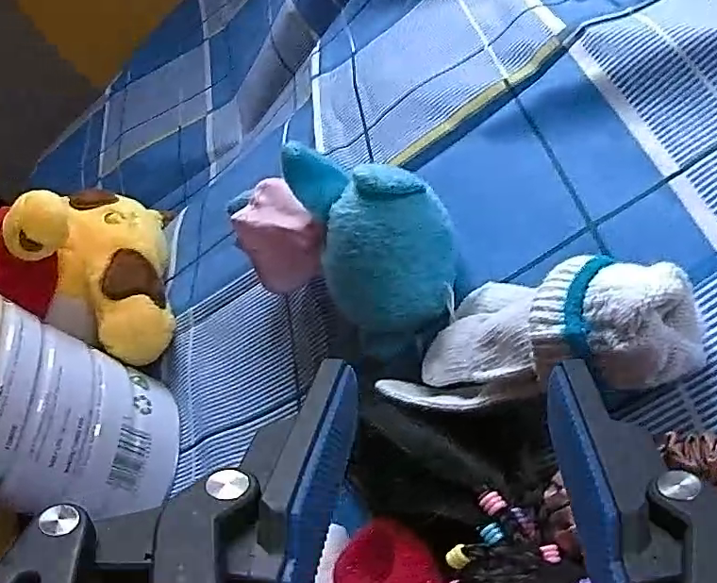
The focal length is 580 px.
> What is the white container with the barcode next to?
It is next to a yellow plush toy with brown patches.
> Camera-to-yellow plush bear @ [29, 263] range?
around 36 centimetres
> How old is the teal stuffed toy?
I can't tell from the photo.
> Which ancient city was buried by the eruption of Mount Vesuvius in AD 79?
Pompeii
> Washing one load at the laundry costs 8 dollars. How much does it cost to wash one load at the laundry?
8 dollars
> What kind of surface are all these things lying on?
They are lying on a blue plaid cloth with white and yellow lines.
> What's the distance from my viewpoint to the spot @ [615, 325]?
around 15 centimetres
